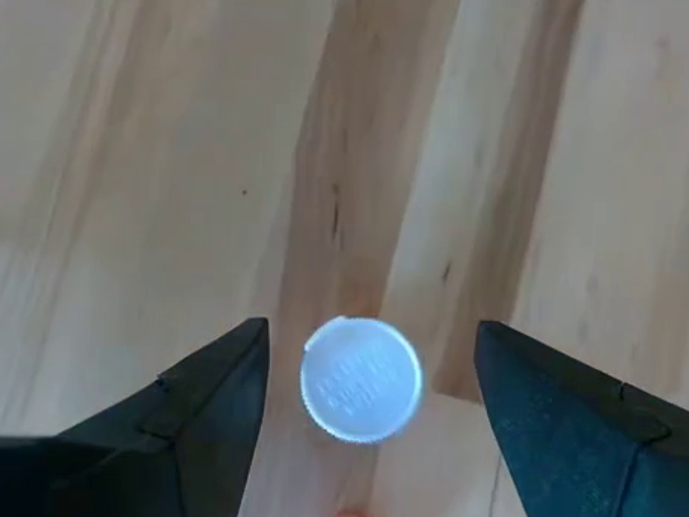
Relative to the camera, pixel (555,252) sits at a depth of 167 mm.
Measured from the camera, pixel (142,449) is 54 mm away.
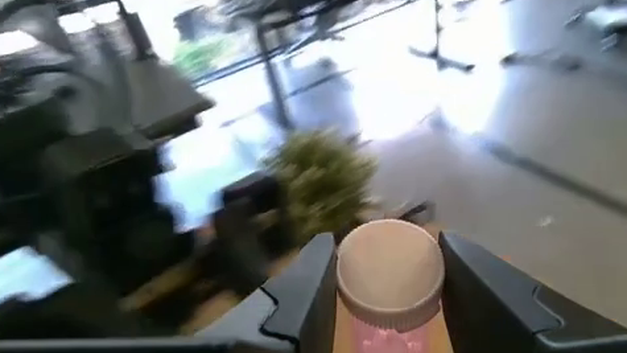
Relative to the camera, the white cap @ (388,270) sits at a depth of 96 mm.
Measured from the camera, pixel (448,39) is 3413 mm away.
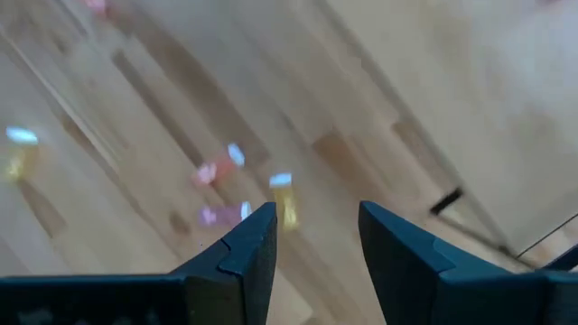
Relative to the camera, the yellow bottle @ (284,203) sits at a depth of 372 mm.
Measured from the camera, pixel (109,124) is 371 mm away.
